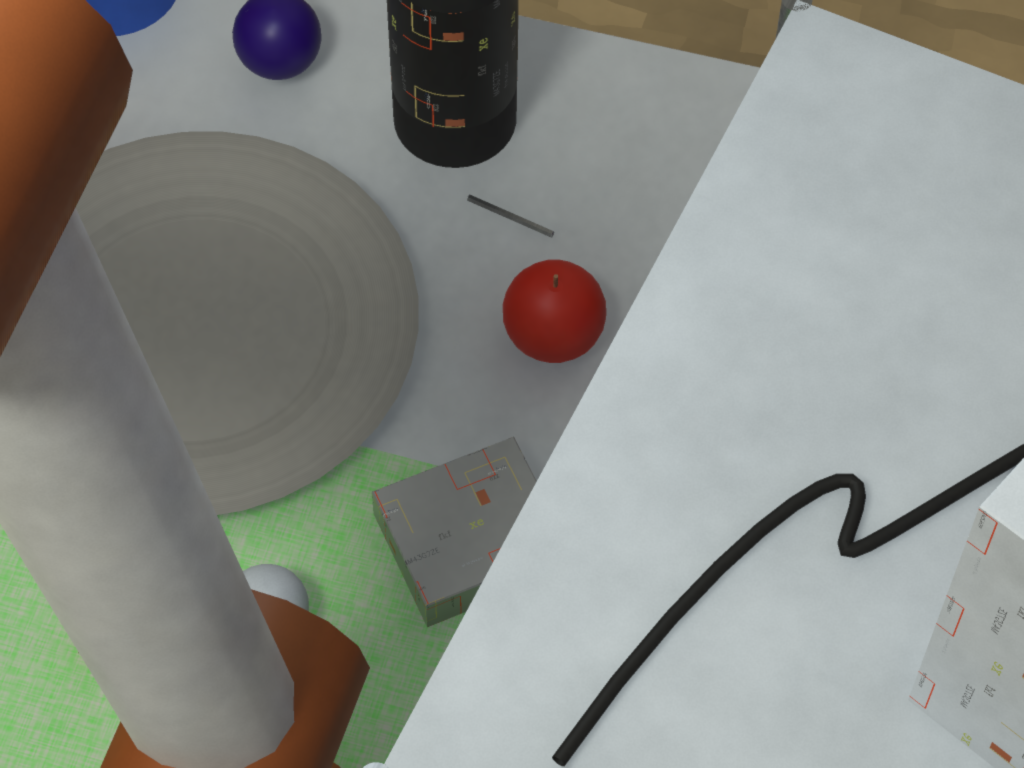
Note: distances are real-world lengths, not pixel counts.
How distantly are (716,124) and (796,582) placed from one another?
569mm

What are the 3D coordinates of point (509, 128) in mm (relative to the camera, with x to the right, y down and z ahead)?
(-2, -155, 1529)

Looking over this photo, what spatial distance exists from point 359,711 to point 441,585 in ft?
0.26

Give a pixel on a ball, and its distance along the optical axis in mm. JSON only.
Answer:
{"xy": [276, 37], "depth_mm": 1519}

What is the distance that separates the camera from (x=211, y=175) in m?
1.51

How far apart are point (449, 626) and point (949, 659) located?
0.47 metres

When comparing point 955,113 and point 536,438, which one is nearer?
point 955,113

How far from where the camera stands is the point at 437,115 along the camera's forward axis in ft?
4.87

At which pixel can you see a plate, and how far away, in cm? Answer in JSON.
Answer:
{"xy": [255, 302], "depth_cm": 147.5}

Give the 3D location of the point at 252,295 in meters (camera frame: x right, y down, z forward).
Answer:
(-0.153, -0.052, 1.478)

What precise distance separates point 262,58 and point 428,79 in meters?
0.12

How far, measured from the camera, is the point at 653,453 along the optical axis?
1.06 m

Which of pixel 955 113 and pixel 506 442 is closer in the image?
pixel 955 113

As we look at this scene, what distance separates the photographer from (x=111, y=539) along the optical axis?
91.1 cm

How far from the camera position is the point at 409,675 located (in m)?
1.36

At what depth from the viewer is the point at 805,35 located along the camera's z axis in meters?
1.17

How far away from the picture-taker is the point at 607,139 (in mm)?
1542

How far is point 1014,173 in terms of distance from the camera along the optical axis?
1136mm

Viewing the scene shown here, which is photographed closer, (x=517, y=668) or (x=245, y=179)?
(x=517, y=668)
